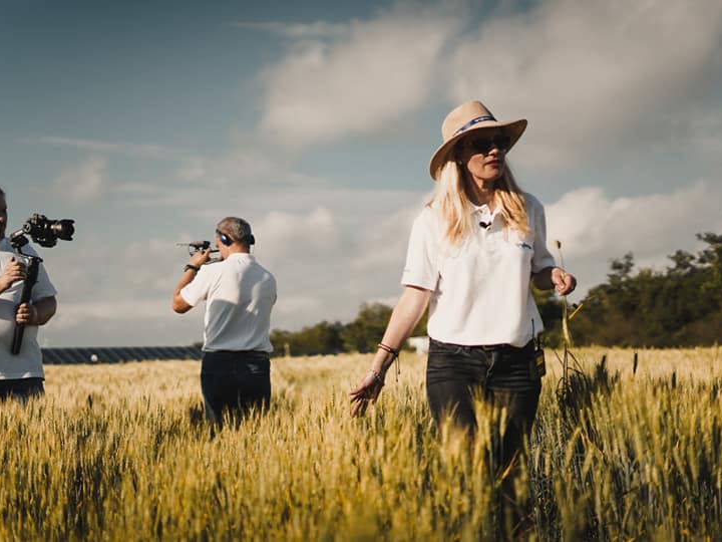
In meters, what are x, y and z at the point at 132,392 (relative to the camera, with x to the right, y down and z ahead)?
(-2.10, 1.12, 7.01)

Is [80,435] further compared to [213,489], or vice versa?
[80,435]

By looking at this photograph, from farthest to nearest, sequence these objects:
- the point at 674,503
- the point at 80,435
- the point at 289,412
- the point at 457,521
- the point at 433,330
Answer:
the point at 289,412 → the point at 80,435 → the point at 433,330 → the point at 674,503 → the point at 457,521

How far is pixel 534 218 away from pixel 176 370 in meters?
14.3

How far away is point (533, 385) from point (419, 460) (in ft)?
2.00

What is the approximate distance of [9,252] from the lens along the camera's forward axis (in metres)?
4.91

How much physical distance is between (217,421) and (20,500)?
8.11ft

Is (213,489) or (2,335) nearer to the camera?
(213,489)

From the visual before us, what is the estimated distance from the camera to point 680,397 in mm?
3295

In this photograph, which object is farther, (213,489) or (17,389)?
(17,389)

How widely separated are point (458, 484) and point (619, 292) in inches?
2741

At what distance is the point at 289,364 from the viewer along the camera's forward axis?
18.8m

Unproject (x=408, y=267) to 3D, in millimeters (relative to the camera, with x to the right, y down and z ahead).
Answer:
(204, -15, 3257)

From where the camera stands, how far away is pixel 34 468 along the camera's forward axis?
10.9ft

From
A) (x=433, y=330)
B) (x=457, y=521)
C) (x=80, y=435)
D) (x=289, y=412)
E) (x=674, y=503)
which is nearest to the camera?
(x=457, y=521)

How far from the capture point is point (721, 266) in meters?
52.6

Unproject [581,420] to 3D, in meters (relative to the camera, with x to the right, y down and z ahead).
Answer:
(0.98, 0.66, 3.37)

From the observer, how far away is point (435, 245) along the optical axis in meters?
3.21

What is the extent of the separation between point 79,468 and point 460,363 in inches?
72.8

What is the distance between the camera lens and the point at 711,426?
2936 millimetres

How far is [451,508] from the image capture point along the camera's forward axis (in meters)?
2.19

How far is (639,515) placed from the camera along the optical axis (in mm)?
2728

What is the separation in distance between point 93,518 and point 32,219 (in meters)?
3.03
